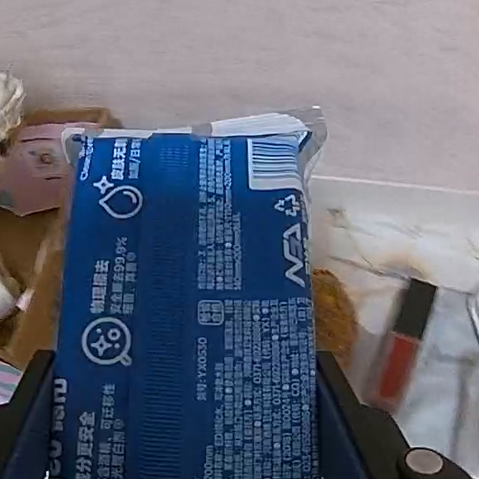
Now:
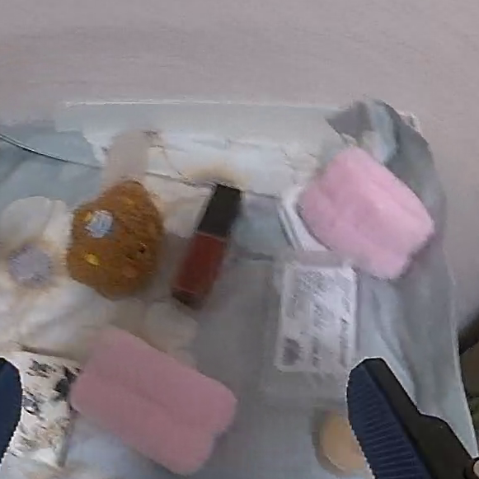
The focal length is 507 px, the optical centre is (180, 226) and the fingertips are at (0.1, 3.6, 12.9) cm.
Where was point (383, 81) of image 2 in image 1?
out of view
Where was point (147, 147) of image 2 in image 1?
[331, 228]
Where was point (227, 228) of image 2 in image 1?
[422, 328]
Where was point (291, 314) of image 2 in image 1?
out of view
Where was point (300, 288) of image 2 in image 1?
out of view
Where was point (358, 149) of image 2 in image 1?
out of view
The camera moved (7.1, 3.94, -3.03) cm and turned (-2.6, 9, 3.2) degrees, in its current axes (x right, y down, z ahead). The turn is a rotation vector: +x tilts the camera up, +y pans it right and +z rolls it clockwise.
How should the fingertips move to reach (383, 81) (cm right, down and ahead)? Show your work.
Match in image 1: out of view, so can't triangulate
Estimated depth ~ 31.2 cm
Right of the camera ~ 13.7 cm
Down from the camera ~ -9.8 cm
Offset = (right, down, depth) - fingertips = (13.7, -9.8, 31.2) - (0.1, 3.6, 12.9) = (13.6, -13.4, 18.3) cm
Between the fingers? no
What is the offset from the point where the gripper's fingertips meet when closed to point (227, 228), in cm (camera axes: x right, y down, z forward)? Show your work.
Match in image 1: (422, 328)
Lens distortion: too large to triangulate
Estimated depth ~ 31.3 cm
Right of the camera = (x - centre x) * depth / focal length = (227 - 180) * 31.3 / 507 = 2.9 cm
Down from the camera = (y - centre y) * depth / focal length = (228 - 226) * 31.3 / 507 = 0.1 cm
Offset = (right, down, depth) - fingertips = (2.9, 0.1, 31.3) - (0.1, 3.6, 12.9) = (2.8, -3.5, 18.4) cm
Between the fingers? no
